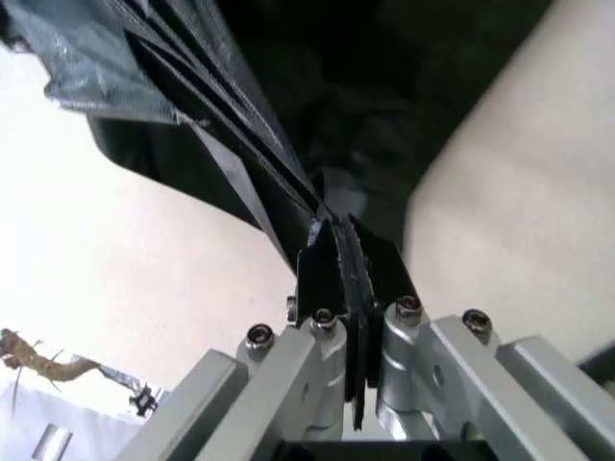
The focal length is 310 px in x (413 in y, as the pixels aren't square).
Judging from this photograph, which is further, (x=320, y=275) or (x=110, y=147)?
(x=110, y=147)

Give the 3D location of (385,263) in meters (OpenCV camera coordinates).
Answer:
(0.030, 0.008, 0.115)

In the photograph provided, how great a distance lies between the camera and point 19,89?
295mm

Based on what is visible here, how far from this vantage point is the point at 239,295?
1.383ft

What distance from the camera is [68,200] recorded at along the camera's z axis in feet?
1.184

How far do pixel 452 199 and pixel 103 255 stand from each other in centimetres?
42.6

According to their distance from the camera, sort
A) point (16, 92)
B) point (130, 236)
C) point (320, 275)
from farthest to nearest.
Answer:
point (130, 236), point (16, 92), point (320, 275)

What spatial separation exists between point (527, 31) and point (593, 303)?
0.302m

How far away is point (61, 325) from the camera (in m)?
0.500

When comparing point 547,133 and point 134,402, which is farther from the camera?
point 134,402

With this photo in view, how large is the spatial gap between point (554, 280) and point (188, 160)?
1.341ft

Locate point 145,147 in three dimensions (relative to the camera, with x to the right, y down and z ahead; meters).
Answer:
(-0.128, -0.052, 0.250)

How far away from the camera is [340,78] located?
235mm

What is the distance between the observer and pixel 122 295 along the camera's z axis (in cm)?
44.5

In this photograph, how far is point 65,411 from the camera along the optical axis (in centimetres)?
97.2

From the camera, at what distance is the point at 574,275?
1.147ft

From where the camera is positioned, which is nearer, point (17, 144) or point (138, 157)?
point (138, 157)

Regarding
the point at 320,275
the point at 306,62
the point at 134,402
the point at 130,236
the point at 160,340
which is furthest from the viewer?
the point at 134,402

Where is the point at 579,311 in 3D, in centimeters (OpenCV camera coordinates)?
(34.0, 7.2, 37.9)

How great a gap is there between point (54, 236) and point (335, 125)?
14.93 inches

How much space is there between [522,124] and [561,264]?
0.515 feet

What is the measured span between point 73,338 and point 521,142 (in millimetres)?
659

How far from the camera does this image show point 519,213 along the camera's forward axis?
1.033ft
